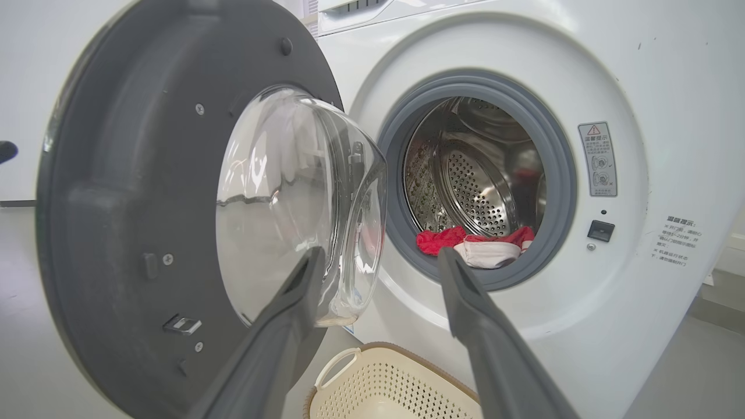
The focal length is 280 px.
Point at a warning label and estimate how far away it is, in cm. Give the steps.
Pixel: (593, 131)
Opposite edges: (592, 123), (605, 196)
Size in pixels = √((605 − 592)² + (196 − 123)²) = 74 px
Real size ≈ 8.1 cm
Depth = focal length × real size ÷ size in pixels = 280 × 8.1 ÷ 74 = 30.6 cm
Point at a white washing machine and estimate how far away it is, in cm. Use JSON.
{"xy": [547, 109], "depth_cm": 32.5}
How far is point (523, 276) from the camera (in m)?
0.39
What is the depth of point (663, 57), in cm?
23.3
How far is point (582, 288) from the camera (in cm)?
34.3
